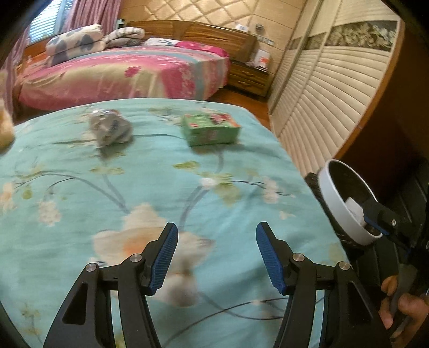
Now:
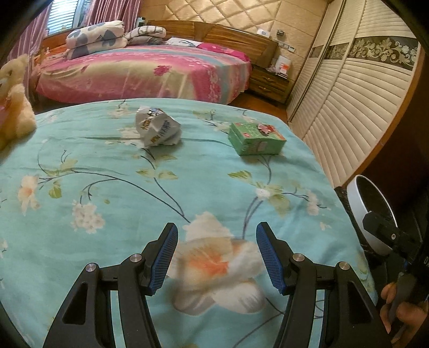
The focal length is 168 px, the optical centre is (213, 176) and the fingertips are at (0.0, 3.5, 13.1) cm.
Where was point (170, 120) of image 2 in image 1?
[119, 119]
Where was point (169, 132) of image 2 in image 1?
[119, 131]
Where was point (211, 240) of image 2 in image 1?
[145, 230]
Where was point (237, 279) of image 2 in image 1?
[171, 270]
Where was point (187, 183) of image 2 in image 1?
[132, 177]
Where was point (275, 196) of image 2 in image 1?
[222, 185]
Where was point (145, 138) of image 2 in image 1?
[98, 138]
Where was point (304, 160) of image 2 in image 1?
[266, 147]
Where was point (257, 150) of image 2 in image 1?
[208, 139]
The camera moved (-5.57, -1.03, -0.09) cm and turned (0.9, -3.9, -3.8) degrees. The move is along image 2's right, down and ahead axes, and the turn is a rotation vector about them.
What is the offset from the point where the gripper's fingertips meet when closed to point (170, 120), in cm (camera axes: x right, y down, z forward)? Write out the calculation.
Match in image 1: (119, 119)
Lens distortion: too large to triangulate
Depth ≈ 22.7 cm
Right of the camera ≈ -6.2 cm
Down from the camera ≈ -8.2 cm
From the fingertips = (right, down, depth) - fingertips = (-6.2, -8.2, 22.7) - (0.0, 3.5, 13.1) = (-6.2, -11.7, 9.6) cm
Between the fingers? no
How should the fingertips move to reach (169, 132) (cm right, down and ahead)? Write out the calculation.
Match in image 1: (119, 131)
Lens distortion: too large to triangulate
Depth ≈ 23.0 cm
Right of the camera ≈ -6.4 cm
Down from the camera ≈ -6.3 cm
From the fingertips = (right, down, depth) - fingertips = (-6.4, -6.3, 23.0) - (0.0, 3.5, 13.1) = (-6.4, -9.8, 9.9) cm
Between the fingers? no
